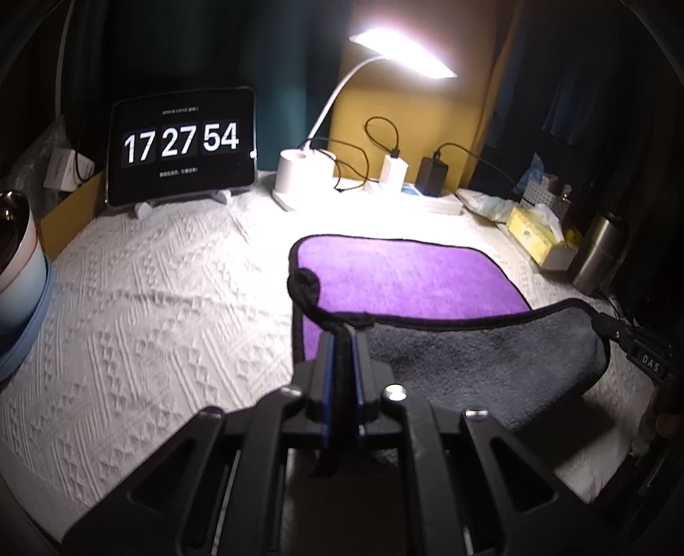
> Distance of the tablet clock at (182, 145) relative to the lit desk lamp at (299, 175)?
around 0.196 meters
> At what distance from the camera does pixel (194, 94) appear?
around 0.297 meters
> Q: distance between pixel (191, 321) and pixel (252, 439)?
around 0.179 meters
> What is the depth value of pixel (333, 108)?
around 0.398 meters
